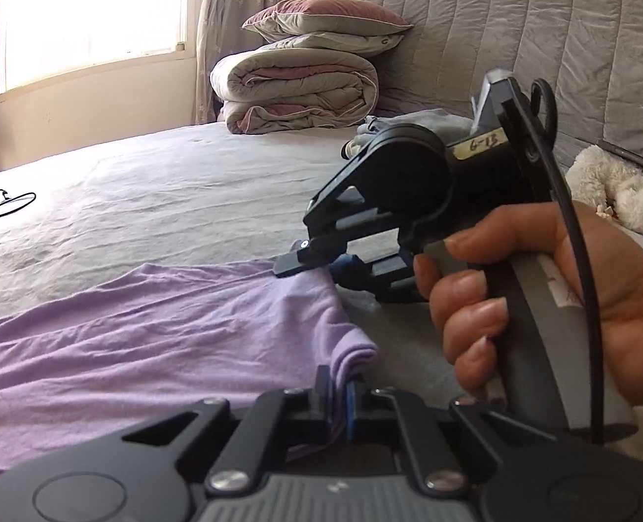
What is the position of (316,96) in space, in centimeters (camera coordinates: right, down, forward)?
(-1.8, -52.4, 109.1)

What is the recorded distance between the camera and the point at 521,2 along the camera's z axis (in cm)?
70.4

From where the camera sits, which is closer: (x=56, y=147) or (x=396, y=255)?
(x=396, y=255)

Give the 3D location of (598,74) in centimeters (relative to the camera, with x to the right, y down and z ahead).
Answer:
(59.3, -42.3, 55.7)

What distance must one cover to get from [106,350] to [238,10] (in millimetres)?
2608

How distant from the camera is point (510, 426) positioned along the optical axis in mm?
74

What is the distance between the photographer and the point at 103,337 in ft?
0.60

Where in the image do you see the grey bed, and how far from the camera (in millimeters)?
(144,195), 497 millimeters

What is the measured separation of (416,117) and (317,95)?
622 millimetres

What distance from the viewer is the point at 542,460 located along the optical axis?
56 millimetres

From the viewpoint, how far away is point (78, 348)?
0.17 metres

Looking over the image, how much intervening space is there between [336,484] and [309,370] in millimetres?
112

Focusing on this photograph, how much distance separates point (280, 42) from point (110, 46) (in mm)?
1649

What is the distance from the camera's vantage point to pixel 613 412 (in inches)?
3.41

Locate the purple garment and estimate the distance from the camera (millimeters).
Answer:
(135, 332), 190 millimeters

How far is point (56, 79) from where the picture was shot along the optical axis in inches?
68.96

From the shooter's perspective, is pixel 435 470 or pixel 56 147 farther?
pixel 56 147

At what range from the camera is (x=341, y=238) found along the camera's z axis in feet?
0.69

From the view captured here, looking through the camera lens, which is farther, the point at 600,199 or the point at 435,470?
the point at 600,199
